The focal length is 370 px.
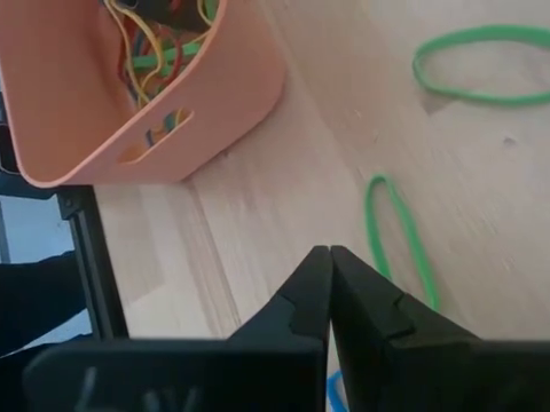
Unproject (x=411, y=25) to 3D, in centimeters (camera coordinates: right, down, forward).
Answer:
(6.9, -9.1, 18.2)

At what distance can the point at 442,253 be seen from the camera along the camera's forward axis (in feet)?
0.535

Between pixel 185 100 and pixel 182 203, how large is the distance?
0.099m

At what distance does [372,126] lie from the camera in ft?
0.611

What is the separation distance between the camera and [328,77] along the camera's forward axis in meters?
0.202

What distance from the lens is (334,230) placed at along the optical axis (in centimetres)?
19.1

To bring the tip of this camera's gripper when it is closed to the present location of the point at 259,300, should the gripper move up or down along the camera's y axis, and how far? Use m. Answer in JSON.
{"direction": "down", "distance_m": 0.035}

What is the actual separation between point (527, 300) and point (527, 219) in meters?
0.033

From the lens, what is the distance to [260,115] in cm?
20.8

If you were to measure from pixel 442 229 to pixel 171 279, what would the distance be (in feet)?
0.548

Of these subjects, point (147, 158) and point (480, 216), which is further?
point (147, 158)

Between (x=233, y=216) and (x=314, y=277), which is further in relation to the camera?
(x=233, y=216)

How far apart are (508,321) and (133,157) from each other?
19.5 centimetres

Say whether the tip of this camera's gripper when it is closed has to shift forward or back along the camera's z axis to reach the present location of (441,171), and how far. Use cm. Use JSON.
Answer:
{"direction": "forward", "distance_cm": 5.9}

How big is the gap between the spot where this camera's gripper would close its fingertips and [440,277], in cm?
8.0

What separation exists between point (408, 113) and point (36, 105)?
21.2 cm

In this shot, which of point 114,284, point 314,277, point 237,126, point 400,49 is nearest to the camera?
point 314,277

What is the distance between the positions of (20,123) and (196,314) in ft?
0.482

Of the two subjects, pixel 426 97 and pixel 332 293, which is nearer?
pixel 332 293

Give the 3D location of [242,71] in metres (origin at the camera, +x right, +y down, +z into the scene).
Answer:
(-0.015, -0.061, 0.170)

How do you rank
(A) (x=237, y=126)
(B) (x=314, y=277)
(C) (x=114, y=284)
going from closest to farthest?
(B) (x=314, y=277) → (A) (x=237, y=126) → (C) (x=114, y=284)

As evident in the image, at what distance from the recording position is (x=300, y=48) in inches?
8.38

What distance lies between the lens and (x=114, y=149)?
0.168 m

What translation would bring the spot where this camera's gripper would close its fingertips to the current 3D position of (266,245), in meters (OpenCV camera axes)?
(-0.021, 0.004, 0.102)

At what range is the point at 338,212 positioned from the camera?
0.191 m

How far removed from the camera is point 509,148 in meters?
0.154

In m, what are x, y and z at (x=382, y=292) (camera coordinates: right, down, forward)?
(0.022, 0.018, 0.076)
